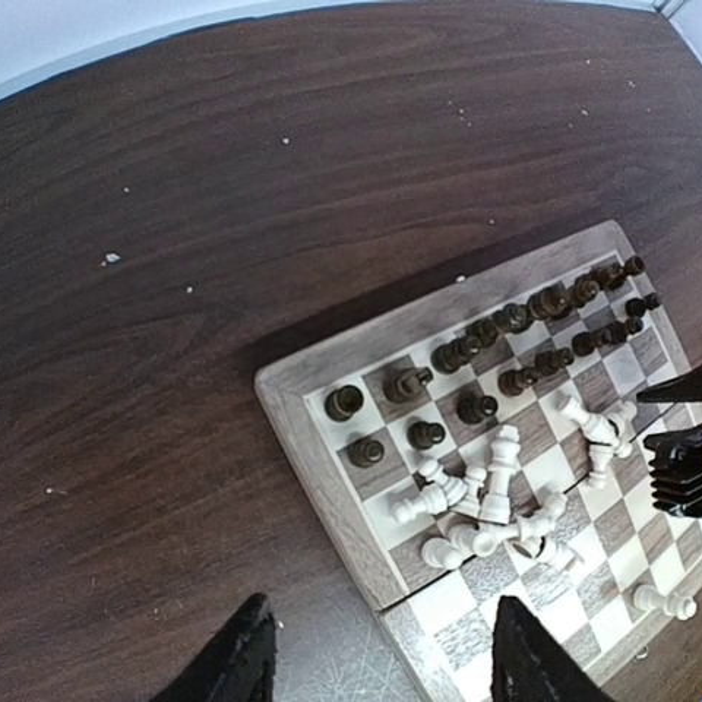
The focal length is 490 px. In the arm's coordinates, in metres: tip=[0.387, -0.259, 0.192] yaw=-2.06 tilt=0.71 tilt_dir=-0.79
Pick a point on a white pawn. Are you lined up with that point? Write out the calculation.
White pawn: pixel (674, 606)
Spot straight below the gripper: (304, 535)
Gap right in the image ≈ 0.220 m
Gap up in the image ≈ -0.056 m
Image right, in the arm's axes = (cos(yaw), sin(yaw)) = (cos(-2.06), sin(-2.06)) = (-0.470, -0.883)
Image up, in the arm's axes = (-sin(yaw), cos(yaw)) = (0.883, -0.470)
Move = gap right × image right + gap up × image up = 0.220 × (-0.470, -0.883) + (-0.056) × (0.883, -0.470) = (-0.153, -0.168) m
Target = tip + move = (0.387, -0.259) + (-0.153, -0.168) = (0.234, -0.427) m
Length of the move = √((-0.153)² + (-0.168)²) = 0.227 m
Lined up (within 0.02 m)? 0.227 ≥ 0.02, so no
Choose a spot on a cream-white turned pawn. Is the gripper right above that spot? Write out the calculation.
Cream-white turned pawn: pixel (430, 503)
Spot straight below the gripper: (304, 535)
Gap right in the image ≈ 0.061 m
Gap up in the image ≈ 0.020 m
Image right, in the arm's axes = (cos(yaw), sin(yaw)) = (cos(-2.06), sin(-2.06)) = (-0.470, -0.883)
Image up, in the arm's axes = (-sin(yaw), cos(yaw)) = (0.883, -0.470)
Move = gap right × image right + gap up × image up = 0.061 × (-0.470, -0.883) + 0.020 × (0.883, -0.470) = (-0.011, -0.063) m
Target = tip + move = (0.387, -0.259) + (-0.011, -0.063) = (0.376, -0.322) m
Length of the move = √((-0.011)² + (-0.063)²) = 0.064 m
Lined up (within 0.02 m)? 0.064 ≥ 0.02, so no
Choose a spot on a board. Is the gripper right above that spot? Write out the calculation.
Board: pixel (628, 540)
Spot straight below the gripper: (304, 535)
Gap right in the image ≈ 0.210 m
Gap up in the image ≈ -0.013 m
Image right, in the arm's axes = (cos(yaw), sin(yaw)) = (cos(-2.06), sin(-2.06)) = (-0.470, -0.883)
Image up, in the arm's axes = (-sin(yaw), cos(yaw)) = (0.883, -0.470)
Move = gap right × image right + gap up × image up = 0.210 × (-0.470, -0.883) + (-0.013) × (0.883, -0.470) = (-0.110, -0.179) m
Target = tip + move = (0.387, -0.259) + (-0.110, -0.179) = (0.277, -0.438) m
Length of the move = √((-0.110)² + (-0.179)²) = 0.210 m
Lined up (within 0.02 m)? 0.210 ≥ 0.02, so no
